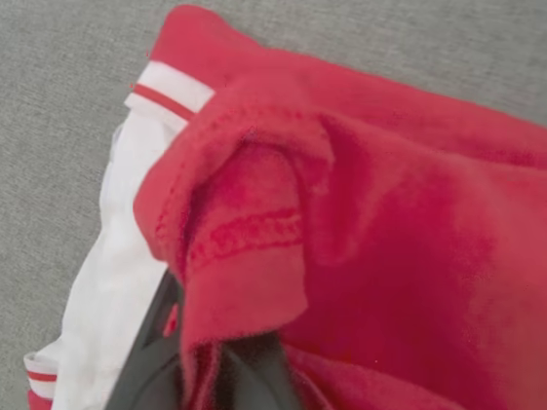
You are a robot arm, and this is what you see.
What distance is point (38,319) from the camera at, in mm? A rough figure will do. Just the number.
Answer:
193
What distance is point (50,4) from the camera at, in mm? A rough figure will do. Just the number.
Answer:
214
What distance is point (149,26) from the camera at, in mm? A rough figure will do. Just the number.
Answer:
191
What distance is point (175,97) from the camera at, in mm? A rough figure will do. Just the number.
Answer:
148
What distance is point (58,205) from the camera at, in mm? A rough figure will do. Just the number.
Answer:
195
